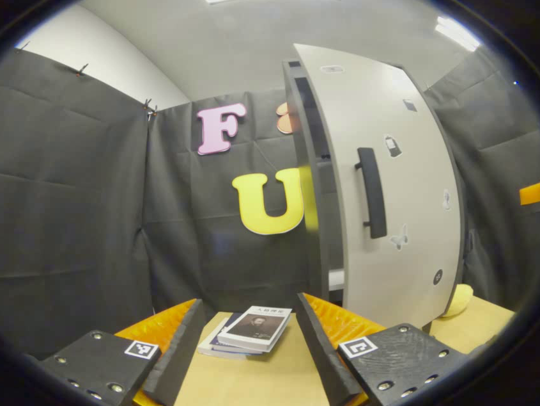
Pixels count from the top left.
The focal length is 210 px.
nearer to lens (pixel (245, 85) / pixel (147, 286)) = pixel (147, 286)
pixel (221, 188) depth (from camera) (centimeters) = 105
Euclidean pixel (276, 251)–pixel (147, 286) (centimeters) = 74
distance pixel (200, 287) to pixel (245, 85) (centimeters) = 271
